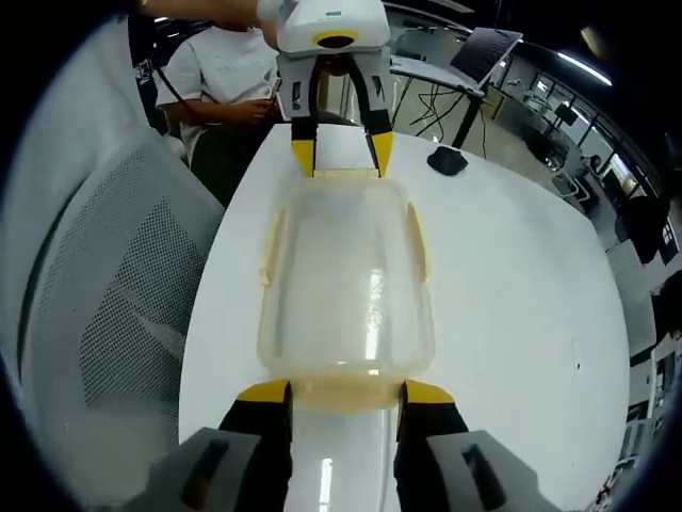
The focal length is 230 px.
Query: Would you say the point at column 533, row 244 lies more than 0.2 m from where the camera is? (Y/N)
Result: Y
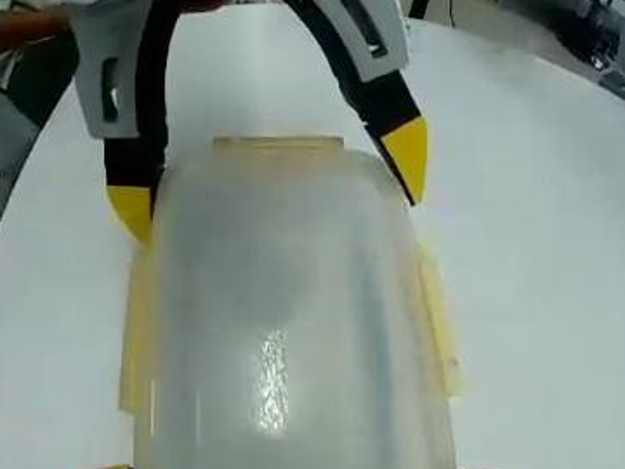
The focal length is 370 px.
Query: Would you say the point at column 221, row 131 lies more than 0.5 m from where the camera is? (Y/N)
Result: N
